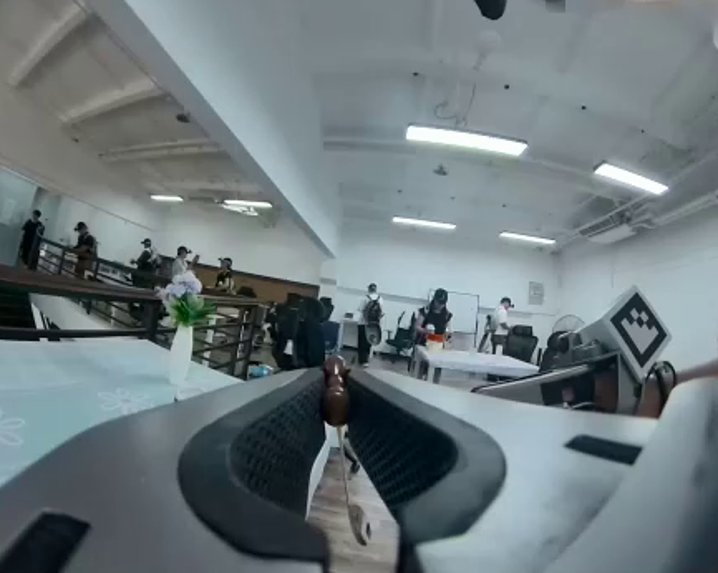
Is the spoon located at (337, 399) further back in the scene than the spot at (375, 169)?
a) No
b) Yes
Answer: a
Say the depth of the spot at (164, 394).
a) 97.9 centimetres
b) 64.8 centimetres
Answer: b
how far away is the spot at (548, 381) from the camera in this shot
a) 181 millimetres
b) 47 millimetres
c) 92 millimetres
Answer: a
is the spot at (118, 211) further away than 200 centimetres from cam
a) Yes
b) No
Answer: a
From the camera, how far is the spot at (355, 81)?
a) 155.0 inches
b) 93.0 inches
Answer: b
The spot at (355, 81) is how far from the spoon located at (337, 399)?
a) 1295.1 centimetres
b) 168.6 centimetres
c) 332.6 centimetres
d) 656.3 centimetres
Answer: c
